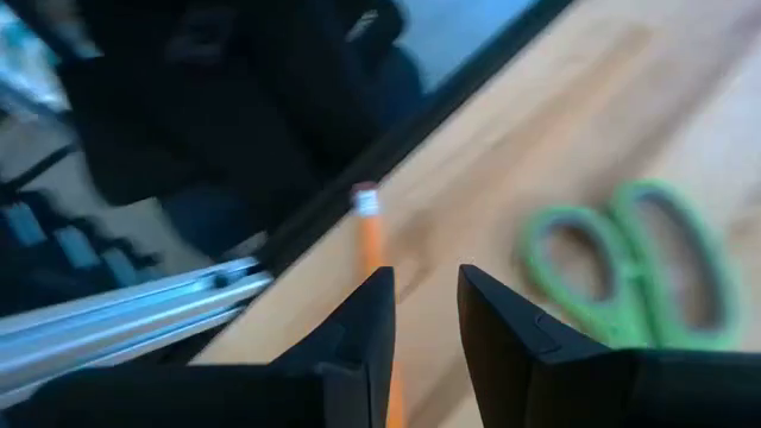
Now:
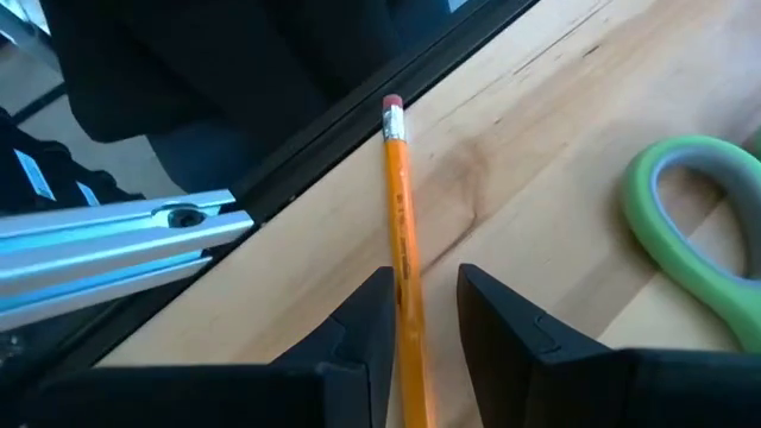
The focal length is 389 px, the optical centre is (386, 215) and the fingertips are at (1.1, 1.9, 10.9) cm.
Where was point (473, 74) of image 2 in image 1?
[419, 163]
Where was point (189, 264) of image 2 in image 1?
[221, 315]
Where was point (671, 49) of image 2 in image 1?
[554, 140]
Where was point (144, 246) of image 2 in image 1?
[184, 308]
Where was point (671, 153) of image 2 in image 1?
[552, 219]
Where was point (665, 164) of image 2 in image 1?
[551, 226]
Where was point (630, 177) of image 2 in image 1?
[528, 235]
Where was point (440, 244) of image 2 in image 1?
[402, 287]
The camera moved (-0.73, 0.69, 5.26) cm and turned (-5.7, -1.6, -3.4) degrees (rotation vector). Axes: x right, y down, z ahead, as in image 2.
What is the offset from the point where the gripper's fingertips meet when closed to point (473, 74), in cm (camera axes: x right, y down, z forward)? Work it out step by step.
Match in image 1: (419, 163)
Lens distortion: small
Corrected for the turn = (419, 163) rotated by (5.7, 1.6, 3.4) degrees = (435, 125)
Disparity in y = 125 - 74 = 51 px
Pixels from centre = 125 - 215 = -90 px
Depth = (focal length · move down - pixels from centre · move ahead) / disparity = (389 · 0.69 - (-90) · 5.26) / 51 = (268.41 - (-473.4)) / 51 = 741.81 / 51 = 14.5 cm
Right of the camera = (x - centre x) · depth / focal length = (473 - 386) · 14.5 / 389 = 3.2 cm
Down from the camera = (y - centre y) · depth / focal length = (74 - 215) · 14.5 / 389 = -5.3 cm
Offset = (right, down, depth) - fingertips = (3.2, -5.3, 14.5) - (1.1, 1.9, 10.9) = (2.1, -7.2, 3.6) cm
Between the fingers? no
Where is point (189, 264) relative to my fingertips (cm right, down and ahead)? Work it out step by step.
Match in image 1: (221, 315)
Lens distortion: small
Corrected for the turn = (221, 315) rotated by (5.7, 1.6, 3.4) degrees = (232, 265)
Disparity in x = 232 - 189 = 43 px
Pixels from centre = 232 - 386 = -154 px
Depth = (focal length · move right - pixels from centre · move ahead) / disparity = (389 · (-0.73) - (-154) · 5.26) / 43 = (-283.97 - (-810.04)) / 43 = 526.07 / 43 = 12.2 cm
Right of the camera = (x - centre x) · depth / focal length = (189 - 386) · 12.2 / 389 = -6.2 cm
Down from the camera = (y - centre y) · depth / focal length = (264 - 215) · 12.2 / 389 = 1.5 cm
Offset = (right, down, depth) - fingertips = (-6.2, 1.5, 12.2) - (1.1, 1.9, 10.9) = (-7.3, -0.4, 1.3) cm
Between the fingers? no
